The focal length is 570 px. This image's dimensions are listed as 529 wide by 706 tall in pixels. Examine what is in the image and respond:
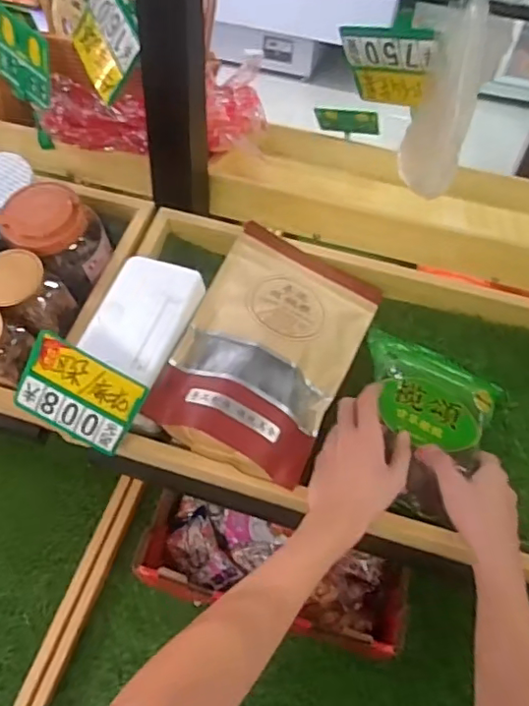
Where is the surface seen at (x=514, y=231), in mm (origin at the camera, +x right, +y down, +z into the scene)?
(402, -195, 910)

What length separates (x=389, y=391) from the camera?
24.74 inches

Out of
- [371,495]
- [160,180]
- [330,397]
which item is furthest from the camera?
[160,180]

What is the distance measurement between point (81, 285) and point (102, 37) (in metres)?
0.308

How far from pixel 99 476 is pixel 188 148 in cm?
56.4

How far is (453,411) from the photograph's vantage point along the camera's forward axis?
0.645 m

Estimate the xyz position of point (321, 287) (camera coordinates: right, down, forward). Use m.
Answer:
(0.070, -0.080, 0.699)

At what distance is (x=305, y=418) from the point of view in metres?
0.614

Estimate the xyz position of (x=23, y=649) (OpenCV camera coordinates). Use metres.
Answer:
(-0.364, 0.447, 0.856)

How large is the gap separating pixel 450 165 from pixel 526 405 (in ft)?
1.003

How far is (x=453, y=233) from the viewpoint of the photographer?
798 mm

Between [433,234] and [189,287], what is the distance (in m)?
0.383

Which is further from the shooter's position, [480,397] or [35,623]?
[35,623]

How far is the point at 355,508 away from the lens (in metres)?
0.562

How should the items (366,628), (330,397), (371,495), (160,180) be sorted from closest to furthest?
(371,495)
(330,397)
(160,180)
(366,628)

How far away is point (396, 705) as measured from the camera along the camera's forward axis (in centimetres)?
84.5

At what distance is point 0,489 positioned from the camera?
0.978 m

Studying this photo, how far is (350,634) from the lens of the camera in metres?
0.777

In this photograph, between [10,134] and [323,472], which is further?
[10,134]

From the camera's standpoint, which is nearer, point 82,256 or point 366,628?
point 82,256

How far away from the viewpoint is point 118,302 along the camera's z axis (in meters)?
0.634

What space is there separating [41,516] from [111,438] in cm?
48.0

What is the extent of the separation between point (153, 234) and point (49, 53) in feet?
0.942
